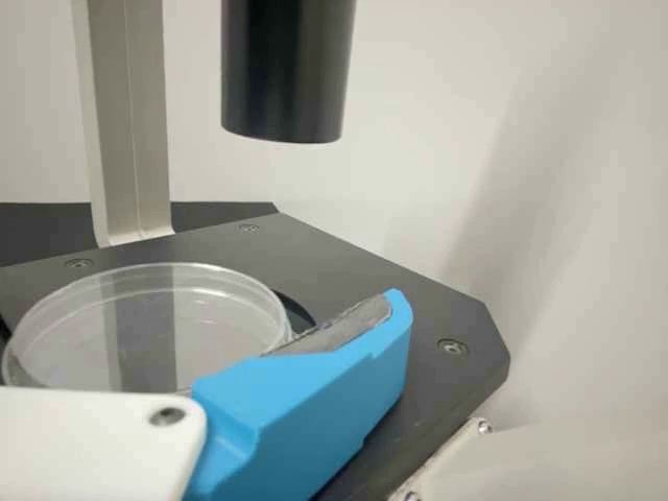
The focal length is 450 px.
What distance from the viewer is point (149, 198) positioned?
0.959 feet

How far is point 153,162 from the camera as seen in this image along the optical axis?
28.6cm

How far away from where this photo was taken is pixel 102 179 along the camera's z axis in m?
0.268

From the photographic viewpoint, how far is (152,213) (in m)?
0.296

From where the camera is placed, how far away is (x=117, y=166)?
0.271 metres

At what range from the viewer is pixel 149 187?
29.0 cm
